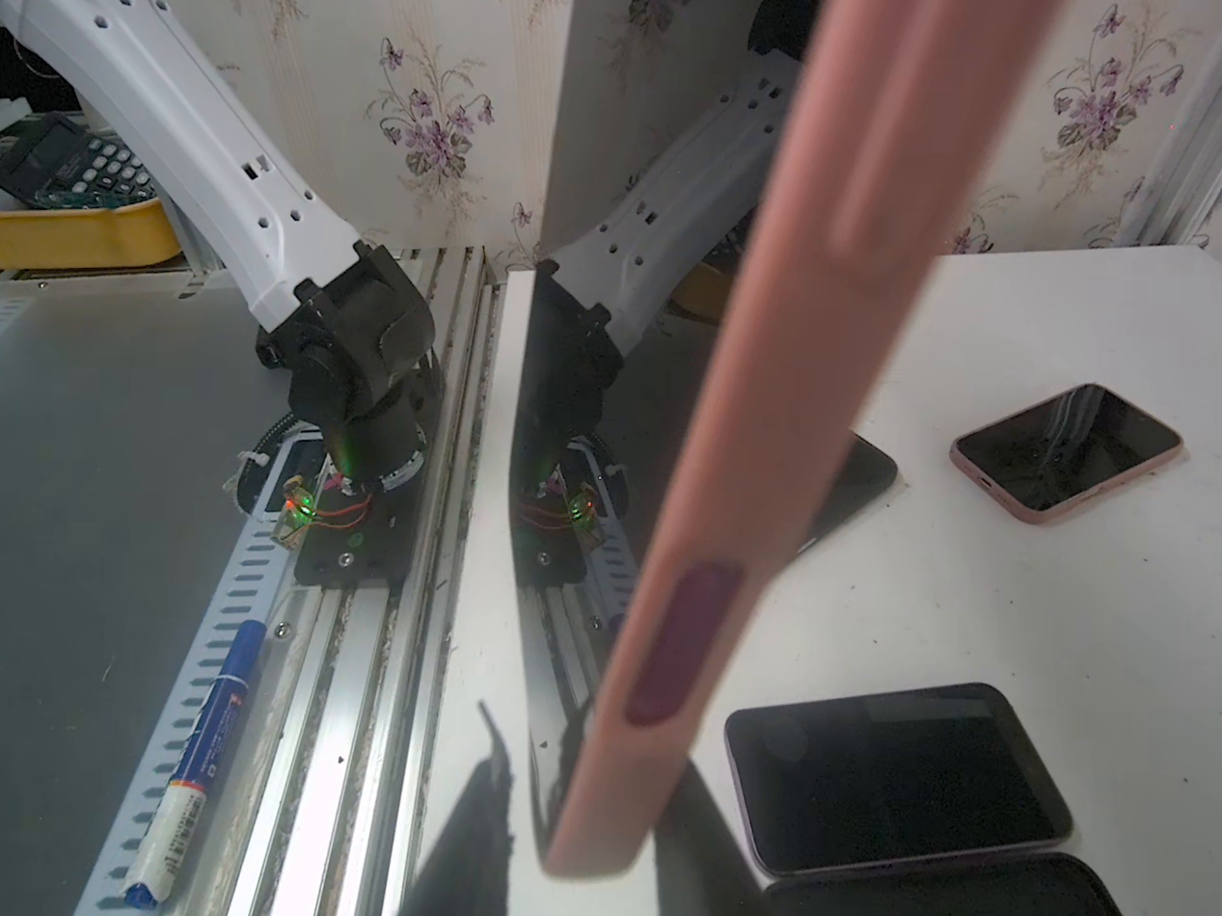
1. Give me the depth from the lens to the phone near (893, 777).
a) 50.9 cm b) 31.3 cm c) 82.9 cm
b) 31.3 cm
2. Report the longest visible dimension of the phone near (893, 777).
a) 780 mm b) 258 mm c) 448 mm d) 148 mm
d) 148 mm
